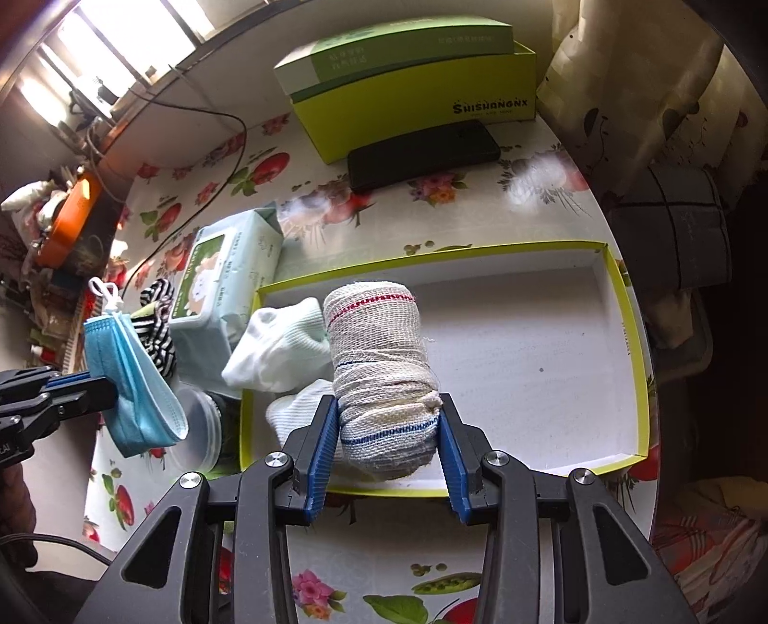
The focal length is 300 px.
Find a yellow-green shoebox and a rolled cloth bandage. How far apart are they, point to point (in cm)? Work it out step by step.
Yellow-green shoebox: at (413, 77), depth: about 22.0 cm
Rolled cloth bandage: at (379, 355), depth: about 11.1 cm
Gap in the image plane: about 26.6 cm
Depth gap = 22.0 - 11.1 = 10.9 cm
Straight-line distance = sqrt(gap in the image plane^2 + depth gap^2) = sqrt(26.6^2 + 10.9^2) = 28.7 cm
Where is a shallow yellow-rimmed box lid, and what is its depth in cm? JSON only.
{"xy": [624, 307], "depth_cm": 15.1}
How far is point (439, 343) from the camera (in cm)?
20.7
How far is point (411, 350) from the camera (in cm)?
11.4
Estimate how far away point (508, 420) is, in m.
0.176
